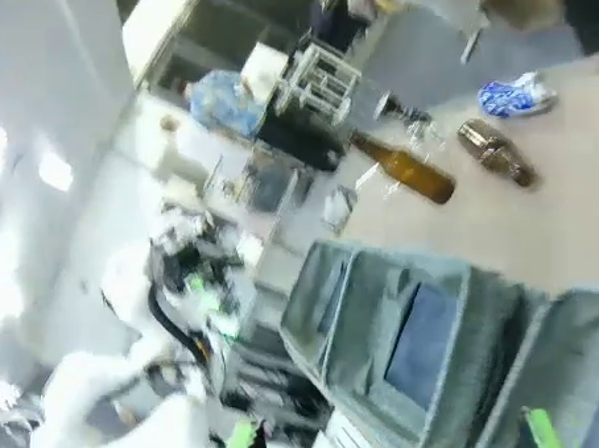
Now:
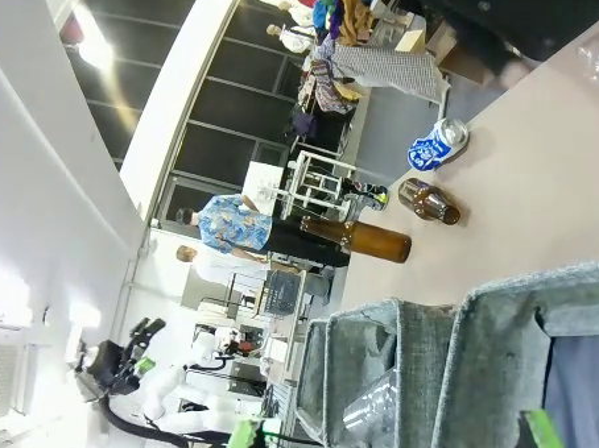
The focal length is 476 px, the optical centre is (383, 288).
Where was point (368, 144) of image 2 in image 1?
[380, 54]
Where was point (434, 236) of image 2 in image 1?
[489, 189]
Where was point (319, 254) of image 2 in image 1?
[306, 154]
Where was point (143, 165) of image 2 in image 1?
[147, 27]
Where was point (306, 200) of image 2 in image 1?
[304, 95]
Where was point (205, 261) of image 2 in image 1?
[187, 135]
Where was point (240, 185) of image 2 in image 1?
[240, 64]
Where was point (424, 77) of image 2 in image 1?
[462, 6]
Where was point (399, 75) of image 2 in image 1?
out of view
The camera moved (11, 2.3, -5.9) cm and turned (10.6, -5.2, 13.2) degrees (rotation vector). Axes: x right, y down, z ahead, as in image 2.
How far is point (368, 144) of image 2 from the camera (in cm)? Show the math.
In image 1: (380, 54)
Lens distortion: too large to triangulate
Depth ≈ 520.4 cm
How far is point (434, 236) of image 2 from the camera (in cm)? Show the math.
In image 1: (489, 189)
Lens distortion: small
Without the rotation = (489, 189) rotated by (-10.6, 5.2, -13.2) degrees = (516, 250)
Parallax in x = 516 - 434 = 82 px
Pixels from centre = 516 - 383 = 133 px
Depth = (focal length · move right - pixels from centre · move ahead) / parallax = (476 · 11 - 133 · (-5.9)) / 82 = (5236 - (-784.7)) / 82 = 6020.7 / 82 = 73.4 cm
